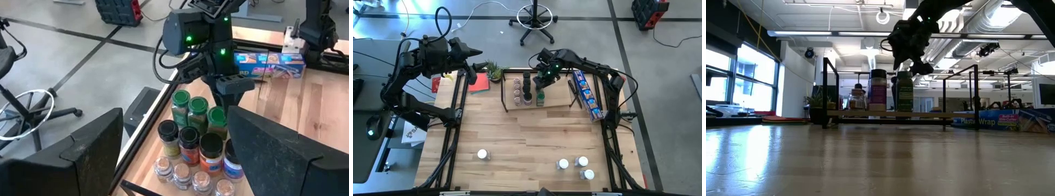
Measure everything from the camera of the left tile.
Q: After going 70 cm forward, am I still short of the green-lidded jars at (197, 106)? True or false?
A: False.
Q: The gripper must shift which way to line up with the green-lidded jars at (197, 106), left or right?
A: right
